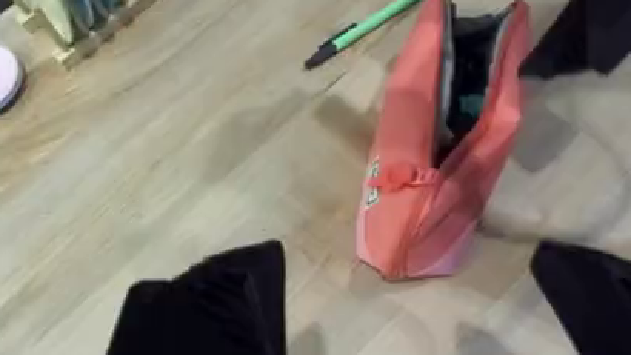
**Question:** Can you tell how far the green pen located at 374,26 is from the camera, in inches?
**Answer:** Around 21.0 inches

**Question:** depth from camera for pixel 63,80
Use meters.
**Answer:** Around 0.535 meters

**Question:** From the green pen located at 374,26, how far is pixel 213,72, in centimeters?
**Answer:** Around 15.6 centimeters

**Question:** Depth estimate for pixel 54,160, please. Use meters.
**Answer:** Around 0.498 meters

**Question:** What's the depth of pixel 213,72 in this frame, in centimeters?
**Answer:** Around 52.7 centimeters

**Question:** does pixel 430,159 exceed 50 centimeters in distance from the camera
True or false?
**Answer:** False

